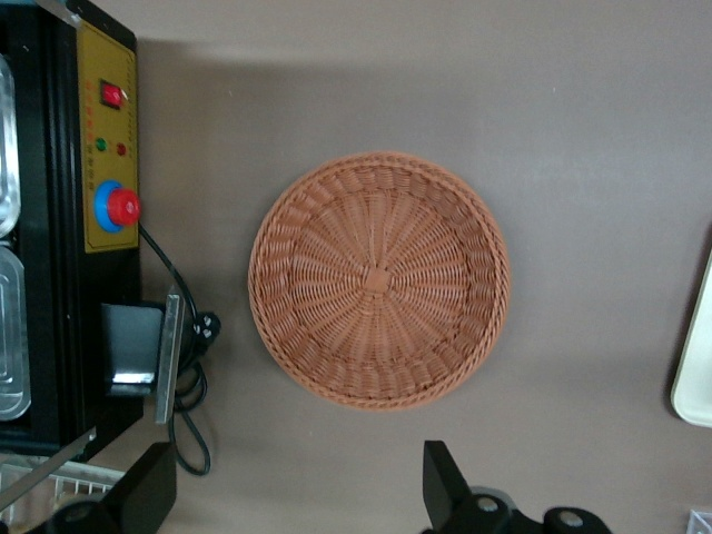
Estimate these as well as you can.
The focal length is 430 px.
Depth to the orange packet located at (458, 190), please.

No orange packet visible

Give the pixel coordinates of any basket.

(378, 278)

